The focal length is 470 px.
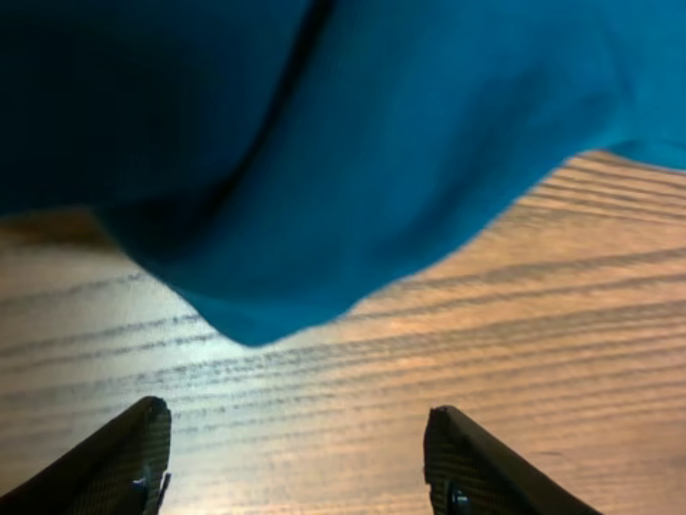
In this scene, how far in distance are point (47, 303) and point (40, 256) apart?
0.013 m

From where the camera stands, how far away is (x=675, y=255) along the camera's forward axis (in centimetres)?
17.3

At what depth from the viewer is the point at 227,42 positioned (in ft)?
0.330

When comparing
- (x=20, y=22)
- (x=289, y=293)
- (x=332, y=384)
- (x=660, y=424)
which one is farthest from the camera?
(x=660, y=424)

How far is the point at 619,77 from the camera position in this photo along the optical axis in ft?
0.440

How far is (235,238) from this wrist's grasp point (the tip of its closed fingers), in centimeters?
4.8

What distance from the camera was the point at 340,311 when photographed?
0.139 m

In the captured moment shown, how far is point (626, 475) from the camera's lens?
0.752 ft

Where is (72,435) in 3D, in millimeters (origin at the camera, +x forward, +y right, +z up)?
(131, -81, -53)

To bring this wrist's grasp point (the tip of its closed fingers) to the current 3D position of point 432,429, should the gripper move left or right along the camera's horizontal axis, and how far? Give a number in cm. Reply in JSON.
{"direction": "right", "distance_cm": 2.7}

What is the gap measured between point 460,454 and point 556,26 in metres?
0.107

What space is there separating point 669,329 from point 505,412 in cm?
7.2

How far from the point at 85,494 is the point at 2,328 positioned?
0.078 meters

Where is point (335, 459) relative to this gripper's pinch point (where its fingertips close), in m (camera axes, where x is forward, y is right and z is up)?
(0.073, 0.006, -0.039)

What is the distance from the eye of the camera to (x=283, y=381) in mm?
145

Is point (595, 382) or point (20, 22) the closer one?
point (20, 22)

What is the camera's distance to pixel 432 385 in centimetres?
16.5

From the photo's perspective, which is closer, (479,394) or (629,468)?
(479,394)

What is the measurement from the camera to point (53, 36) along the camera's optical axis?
0.090m

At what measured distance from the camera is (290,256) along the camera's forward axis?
121 mm

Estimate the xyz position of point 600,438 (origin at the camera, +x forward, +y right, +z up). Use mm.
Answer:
(209, 111, -78)

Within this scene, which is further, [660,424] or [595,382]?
[660,424]

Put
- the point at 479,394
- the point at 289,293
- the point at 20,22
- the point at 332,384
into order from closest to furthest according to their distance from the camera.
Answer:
the point at 20,22, the point at 289,293, the point at 332,384, the point at 479,394

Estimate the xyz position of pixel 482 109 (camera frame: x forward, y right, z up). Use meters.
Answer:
(0.124, 0.036, 0.038)

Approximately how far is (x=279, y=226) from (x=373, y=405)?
0.078 m

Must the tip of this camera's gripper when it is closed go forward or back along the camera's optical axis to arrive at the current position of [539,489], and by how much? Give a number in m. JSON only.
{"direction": "back", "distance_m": 0.032}

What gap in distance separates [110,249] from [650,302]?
0.185 metres
